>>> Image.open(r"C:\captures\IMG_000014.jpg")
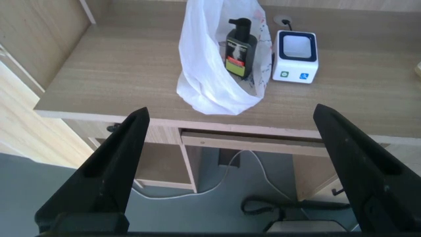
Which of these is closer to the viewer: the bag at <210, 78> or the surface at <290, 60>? the bag at <210, 78>
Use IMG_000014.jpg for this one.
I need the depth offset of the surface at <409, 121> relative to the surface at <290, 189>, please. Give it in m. -0.606 m
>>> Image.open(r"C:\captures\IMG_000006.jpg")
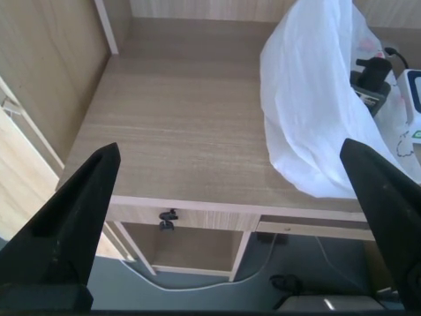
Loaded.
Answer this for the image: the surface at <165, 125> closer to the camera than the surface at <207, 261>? yes
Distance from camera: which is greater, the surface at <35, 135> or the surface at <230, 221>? the surface at <230, 221>
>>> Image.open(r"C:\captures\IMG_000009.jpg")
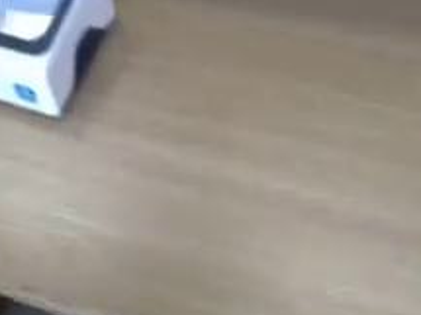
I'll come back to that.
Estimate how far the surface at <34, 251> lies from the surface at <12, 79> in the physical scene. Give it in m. 0.124 m
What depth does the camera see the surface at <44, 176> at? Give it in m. 0.445 m
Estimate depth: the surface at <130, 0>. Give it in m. 0.523 m
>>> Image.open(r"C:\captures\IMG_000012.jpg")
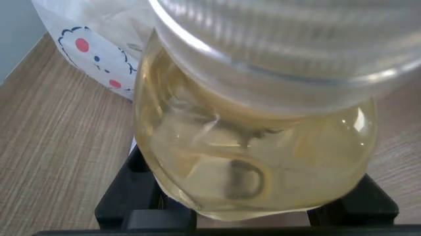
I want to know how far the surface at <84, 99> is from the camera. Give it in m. 0.230 m
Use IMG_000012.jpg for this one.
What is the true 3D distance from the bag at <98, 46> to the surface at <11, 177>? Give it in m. 0.138 m
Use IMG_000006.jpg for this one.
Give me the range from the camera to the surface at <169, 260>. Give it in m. 0.922 m
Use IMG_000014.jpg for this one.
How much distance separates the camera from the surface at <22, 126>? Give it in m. 0.705 m
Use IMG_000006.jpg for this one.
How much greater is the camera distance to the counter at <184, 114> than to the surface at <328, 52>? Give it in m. 0.149 m
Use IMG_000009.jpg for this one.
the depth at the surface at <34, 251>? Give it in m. 0.418 m
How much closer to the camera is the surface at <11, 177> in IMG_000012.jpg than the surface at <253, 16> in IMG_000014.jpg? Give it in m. 0.381 m
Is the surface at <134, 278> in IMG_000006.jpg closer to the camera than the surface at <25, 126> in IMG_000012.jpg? no
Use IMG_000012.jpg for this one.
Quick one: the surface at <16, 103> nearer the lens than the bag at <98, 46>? yes
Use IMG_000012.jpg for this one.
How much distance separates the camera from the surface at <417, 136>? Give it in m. 0.308 m
